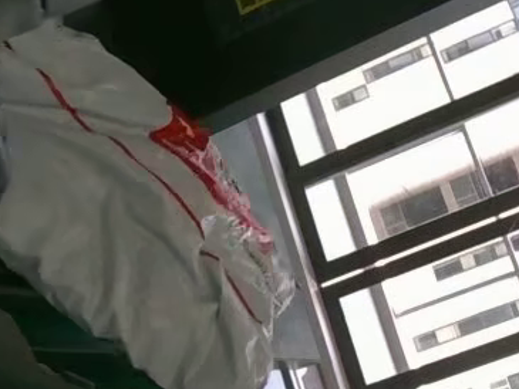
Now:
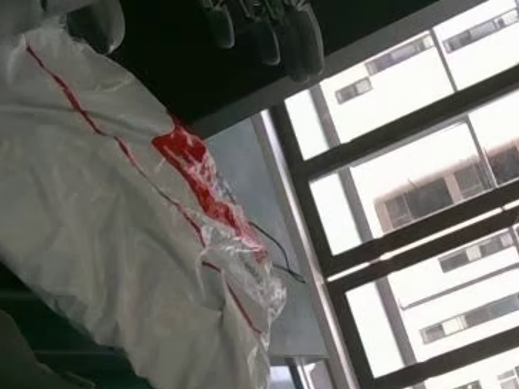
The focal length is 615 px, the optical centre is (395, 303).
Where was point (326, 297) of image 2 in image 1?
[319, 303]
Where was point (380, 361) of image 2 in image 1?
[372, 367]
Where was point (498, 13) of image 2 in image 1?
[495, 24]
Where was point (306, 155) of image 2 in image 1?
[302, 160]
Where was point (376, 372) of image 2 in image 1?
[368, 379]
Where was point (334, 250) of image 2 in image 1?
[329, 256]
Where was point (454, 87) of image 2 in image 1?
[450, 96]
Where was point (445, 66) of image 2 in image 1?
[442, 75]
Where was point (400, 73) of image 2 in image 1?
[397, 81]
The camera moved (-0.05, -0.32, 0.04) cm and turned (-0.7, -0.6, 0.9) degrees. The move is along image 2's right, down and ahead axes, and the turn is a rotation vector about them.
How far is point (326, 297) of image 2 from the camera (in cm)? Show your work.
In image 1: (319, 303)
Lens distortion: small
With the camera's turn undone = (319, 303) rotated by (0.7, 0.6, -0.9) degrees = (325, 297)
Disparity in x = 325 - 326 = -1 px, too small to triangulate
Depth by eye ≈ 283.9 cm
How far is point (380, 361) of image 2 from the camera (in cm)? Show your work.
In image 1: (372, 367)
Lens distortion: small
With the camera's turn undone = (372, 367) rotated by (0.7, 0.6, -0.9) degrees = (379, 360)
Disparity in x = 379 - 380 = -1 px, too small to triangulate
Depth by eye ≈ 277.2 cm
